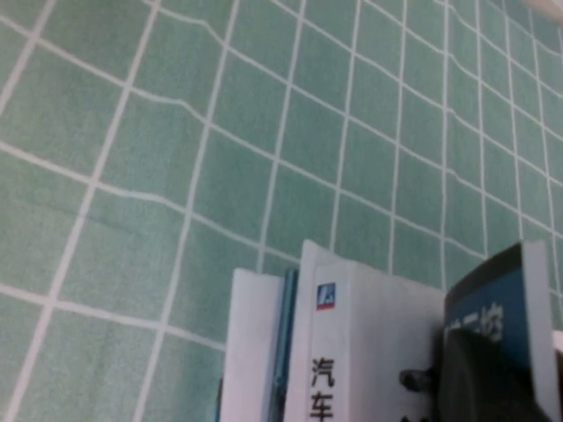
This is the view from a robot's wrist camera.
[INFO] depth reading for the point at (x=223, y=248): 23 centimeters
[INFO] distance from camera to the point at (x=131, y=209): 22 centimeters
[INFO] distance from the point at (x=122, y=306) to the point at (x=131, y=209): 4 centimeters
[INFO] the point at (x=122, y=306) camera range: 20 centimeters
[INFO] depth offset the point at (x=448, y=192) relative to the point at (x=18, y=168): 13 centimeters
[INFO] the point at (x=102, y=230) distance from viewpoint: 21 centimeters
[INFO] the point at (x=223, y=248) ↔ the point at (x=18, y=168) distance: 9 centimeters
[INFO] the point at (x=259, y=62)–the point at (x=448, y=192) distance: 14 centimeters
